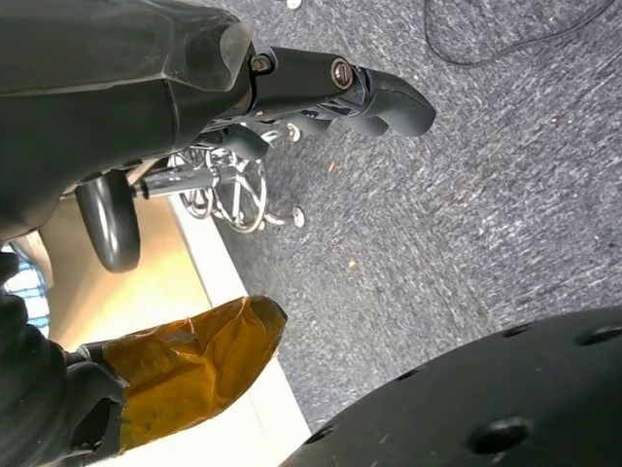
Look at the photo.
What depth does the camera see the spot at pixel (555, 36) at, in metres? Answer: 0.346
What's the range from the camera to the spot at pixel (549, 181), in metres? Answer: 0.377
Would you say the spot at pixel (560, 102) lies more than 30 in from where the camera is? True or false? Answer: false
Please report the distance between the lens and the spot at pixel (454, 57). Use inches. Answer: 16.5
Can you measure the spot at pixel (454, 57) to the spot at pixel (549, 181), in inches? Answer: 6.0
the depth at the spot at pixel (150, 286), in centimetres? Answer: 74.4
